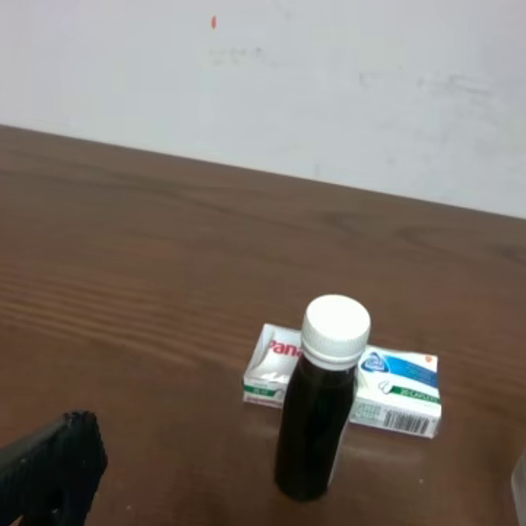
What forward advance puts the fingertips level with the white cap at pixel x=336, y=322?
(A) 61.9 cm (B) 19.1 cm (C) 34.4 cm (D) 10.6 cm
(D) 10.6 cm
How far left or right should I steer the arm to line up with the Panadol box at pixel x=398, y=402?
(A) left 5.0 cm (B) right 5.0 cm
(B) right 5.0 cm
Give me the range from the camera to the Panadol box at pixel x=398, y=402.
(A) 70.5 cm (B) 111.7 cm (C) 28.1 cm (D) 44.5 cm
(C) 28.1 cm
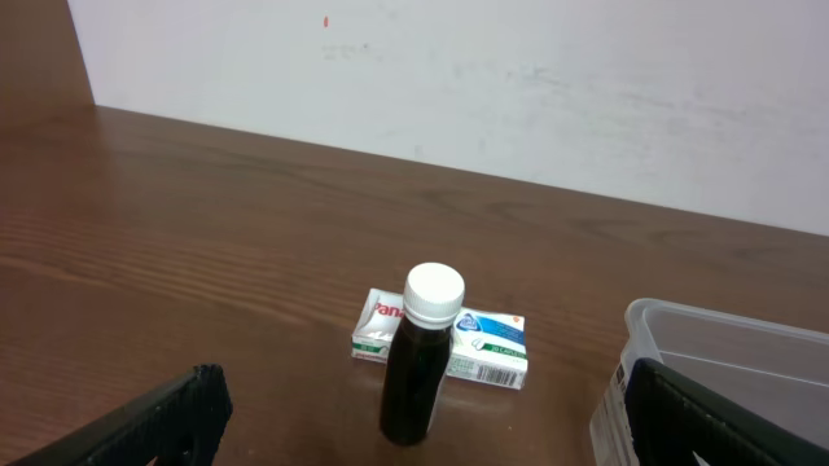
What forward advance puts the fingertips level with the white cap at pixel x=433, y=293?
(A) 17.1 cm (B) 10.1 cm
(B) 10.1 cm
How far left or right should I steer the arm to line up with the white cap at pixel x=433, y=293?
right 0.9 cm
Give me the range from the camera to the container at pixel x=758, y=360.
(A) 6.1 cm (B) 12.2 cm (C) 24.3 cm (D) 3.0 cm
(C) 24.3 cm
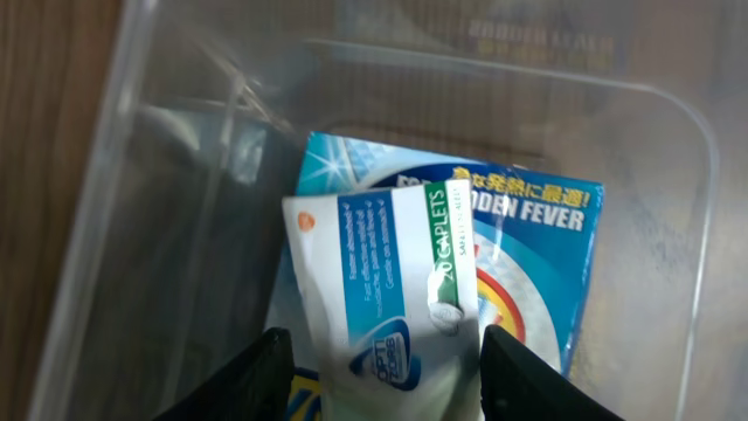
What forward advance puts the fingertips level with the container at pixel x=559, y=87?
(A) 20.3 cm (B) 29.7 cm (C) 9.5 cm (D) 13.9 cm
(C) 9.5 cm
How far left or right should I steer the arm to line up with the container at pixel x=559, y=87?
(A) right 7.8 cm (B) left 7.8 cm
(A) right 7.8 cm
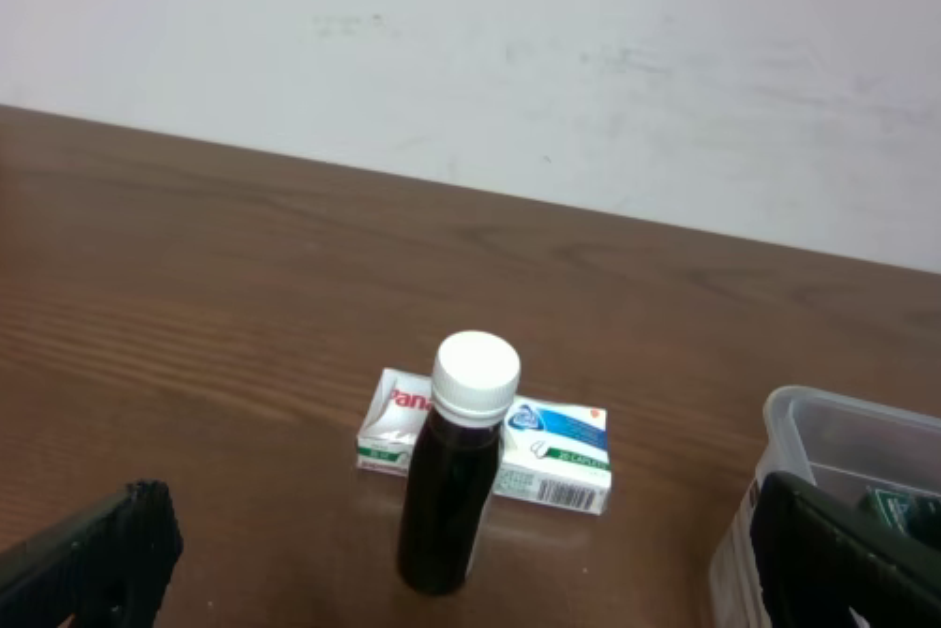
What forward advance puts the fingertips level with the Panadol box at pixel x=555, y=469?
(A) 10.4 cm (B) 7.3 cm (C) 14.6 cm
(C) 14.6 cm
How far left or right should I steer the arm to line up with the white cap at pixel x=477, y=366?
right 1.0 cm
